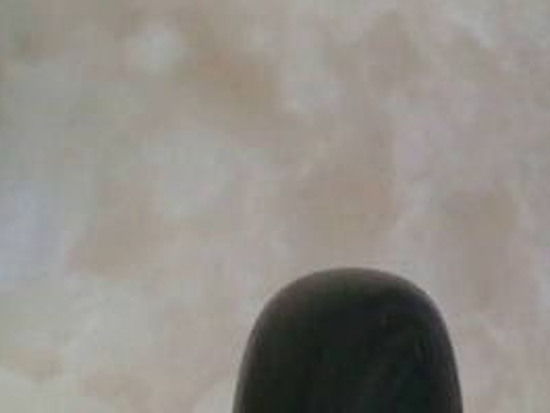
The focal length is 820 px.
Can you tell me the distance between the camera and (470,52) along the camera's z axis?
32.2 cm

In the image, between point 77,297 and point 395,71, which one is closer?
point 77,297

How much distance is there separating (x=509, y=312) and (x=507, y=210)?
0.042m

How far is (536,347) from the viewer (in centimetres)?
31.0

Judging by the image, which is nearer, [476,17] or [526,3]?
[476,17]

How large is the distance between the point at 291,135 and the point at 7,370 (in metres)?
0.106

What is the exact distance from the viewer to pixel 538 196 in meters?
0.341

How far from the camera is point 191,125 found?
0.667 feet

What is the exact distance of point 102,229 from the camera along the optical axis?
0.584ft

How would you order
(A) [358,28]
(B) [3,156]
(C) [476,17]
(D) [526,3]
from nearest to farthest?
1. (B) [3,156]
2. (A) [358,28]
3. (C) [476,17]
4. (D) [526,3]

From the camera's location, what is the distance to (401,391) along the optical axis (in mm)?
64

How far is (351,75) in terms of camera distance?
0.258m

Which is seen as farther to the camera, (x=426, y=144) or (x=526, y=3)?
(x=526, y=3)

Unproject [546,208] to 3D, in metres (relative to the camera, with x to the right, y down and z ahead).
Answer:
(0.117, 0.001, 0.343)

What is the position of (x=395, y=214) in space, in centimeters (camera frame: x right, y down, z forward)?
(3.9, 0.3, 25.8)

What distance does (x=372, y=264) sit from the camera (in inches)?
9.60

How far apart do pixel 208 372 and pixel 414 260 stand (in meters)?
0.096

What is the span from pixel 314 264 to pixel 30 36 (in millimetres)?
94

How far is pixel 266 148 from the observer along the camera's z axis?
22.1 cm

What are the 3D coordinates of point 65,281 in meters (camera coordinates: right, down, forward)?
(-0.042, 0.015, 0.168)

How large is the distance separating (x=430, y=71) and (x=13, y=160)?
173 mm

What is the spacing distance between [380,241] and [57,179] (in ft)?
0.361

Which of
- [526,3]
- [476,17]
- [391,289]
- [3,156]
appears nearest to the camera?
[391,289]
